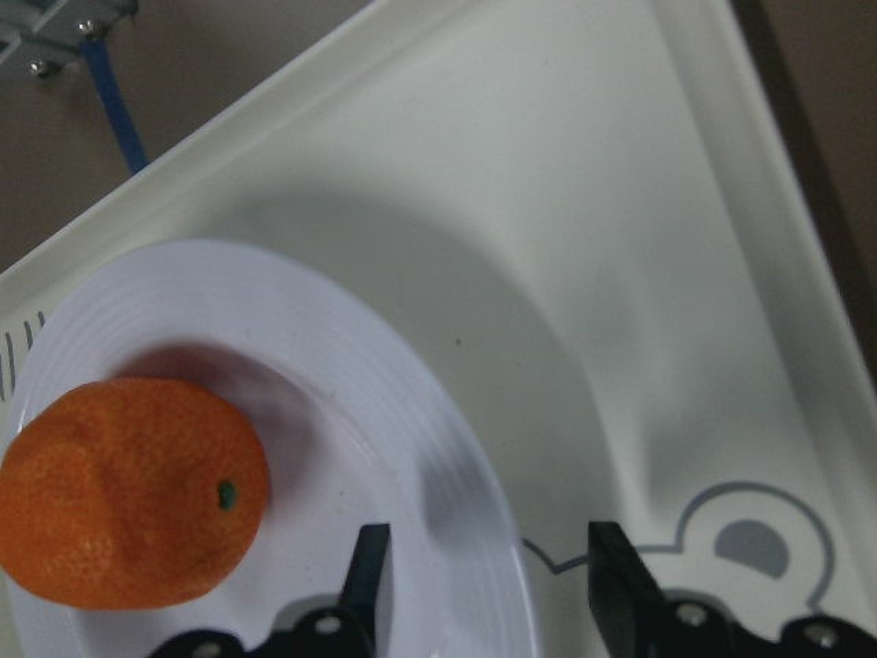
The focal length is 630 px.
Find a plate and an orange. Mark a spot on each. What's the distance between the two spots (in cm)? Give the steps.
Plate: at (370, 444), depth ≈ 20.0 cm
Orange: at (134, 480), depth ≈ 17.6 cm
Difference in the image plane ≈ 6.3 cm
Depth difference = 20.0 - 17.6 = 2.4 cm
Straight-line distance = sqrt(difference in the image plane^2 + depth difference^2) = sqrt(6.3^2 + 2.4^2) = 6.7 cm
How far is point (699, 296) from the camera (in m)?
0.16
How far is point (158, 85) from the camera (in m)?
0.24
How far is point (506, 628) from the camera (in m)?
0.17
